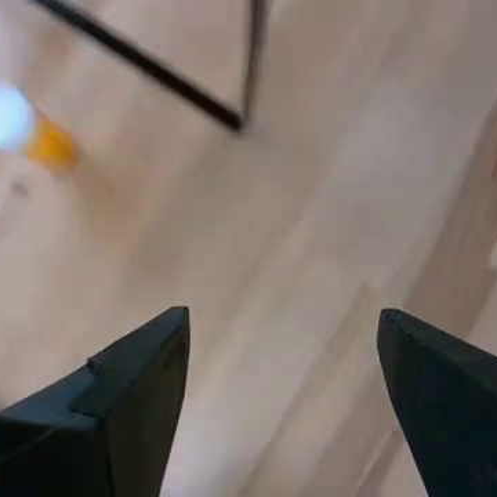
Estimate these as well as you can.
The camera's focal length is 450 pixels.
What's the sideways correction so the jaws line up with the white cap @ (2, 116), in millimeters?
left: 118 mm
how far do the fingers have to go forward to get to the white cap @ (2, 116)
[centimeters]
about 10.3 cm
